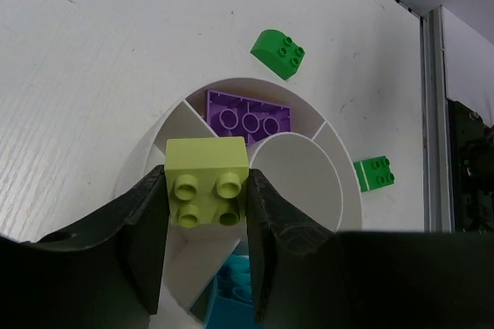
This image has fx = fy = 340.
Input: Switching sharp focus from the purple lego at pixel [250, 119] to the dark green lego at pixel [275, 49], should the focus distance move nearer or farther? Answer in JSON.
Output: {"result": "farther"}
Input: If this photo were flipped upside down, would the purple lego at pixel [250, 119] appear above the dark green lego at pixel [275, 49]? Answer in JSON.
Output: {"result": "yes"}
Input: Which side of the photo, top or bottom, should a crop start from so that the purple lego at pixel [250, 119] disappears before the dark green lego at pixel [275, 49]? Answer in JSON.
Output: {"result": "bottom"}
